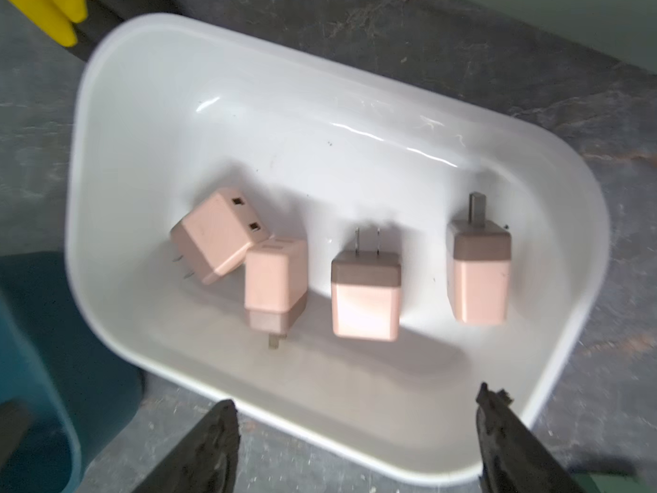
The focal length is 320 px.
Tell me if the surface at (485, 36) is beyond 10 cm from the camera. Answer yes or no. yes
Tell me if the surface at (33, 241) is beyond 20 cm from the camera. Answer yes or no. yes
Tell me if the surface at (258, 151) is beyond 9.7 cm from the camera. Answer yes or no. yes
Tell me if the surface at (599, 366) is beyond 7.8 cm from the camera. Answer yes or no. yes
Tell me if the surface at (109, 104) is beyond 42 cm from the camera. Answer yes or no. no
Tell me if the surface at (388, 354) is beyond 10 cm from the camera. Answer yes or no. yes
